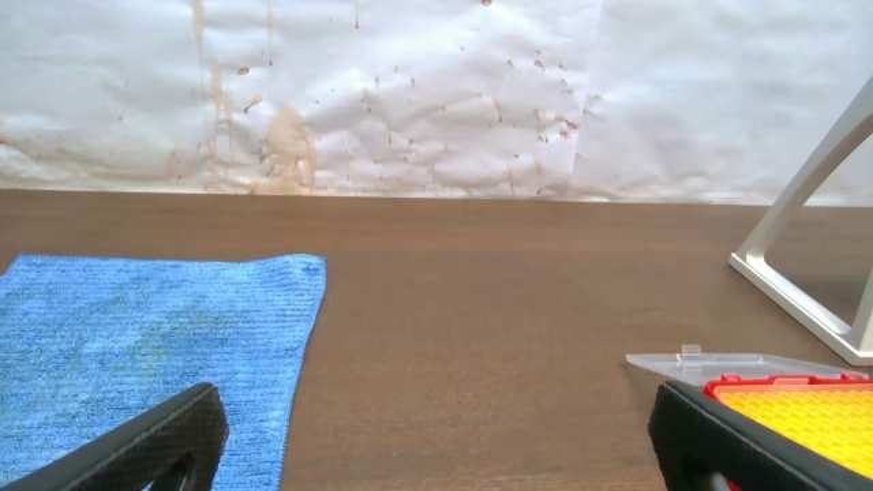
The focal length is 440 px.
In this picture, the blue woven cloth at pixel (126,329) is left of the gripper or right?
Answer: Left
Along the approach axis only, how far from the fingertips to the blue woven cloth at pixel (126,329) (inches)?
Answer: 8.0 in
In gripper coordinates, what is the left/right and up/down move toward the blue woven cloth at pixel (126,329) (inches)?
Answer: Left 10.3 in and down 5.8 in
